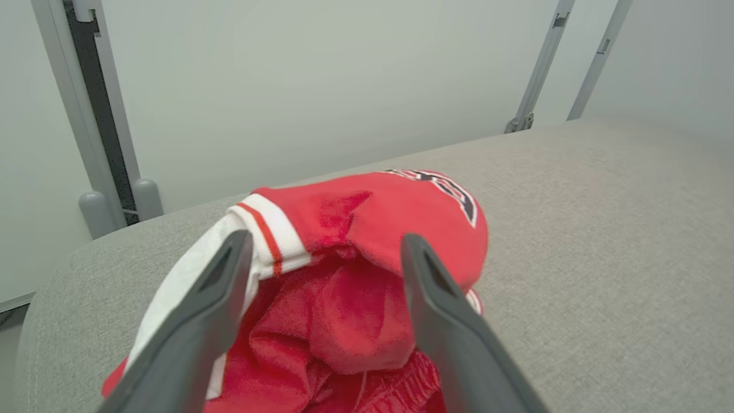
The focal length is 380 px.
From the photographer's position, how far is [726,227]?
17.94 inches

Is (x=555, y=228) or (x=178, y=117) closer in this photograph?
(x=555, y=228)

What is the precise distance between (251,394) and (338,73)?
0.673 metres

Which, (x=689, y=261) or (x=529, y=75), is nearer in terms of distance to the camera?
(x=689, y=261)

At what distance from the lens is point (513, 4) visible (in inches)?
35.96

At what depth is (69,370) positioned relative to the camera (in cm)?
22.5

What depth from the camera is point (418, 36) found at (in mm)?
797

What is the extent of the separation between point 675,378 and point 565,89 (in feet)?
3.383

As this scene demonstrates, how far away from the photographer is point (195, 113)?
600 millimetres

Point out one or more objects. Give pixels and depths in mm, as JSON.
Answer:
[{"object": "seat", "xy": [648, 258], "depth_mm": 375}, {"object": "clothing", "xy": [363, 319], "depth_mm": 134}]

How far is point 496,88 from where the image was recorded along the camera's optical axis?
3.477 ft

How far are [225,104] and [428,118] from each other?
1.707 feet

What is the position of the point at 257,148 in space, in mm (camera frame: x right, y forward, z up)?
(-211, 709, 113)

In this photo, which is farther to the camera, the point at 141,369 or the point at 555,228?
the point at 555,228

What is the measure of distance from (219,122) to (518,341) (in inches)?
22.36

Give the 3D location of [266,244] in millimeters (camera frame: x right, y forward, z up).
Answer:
(-35, 127, -13)

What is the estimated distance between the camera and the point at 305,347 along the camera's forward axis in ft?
0.479

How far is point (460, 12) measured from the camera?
82.9cm
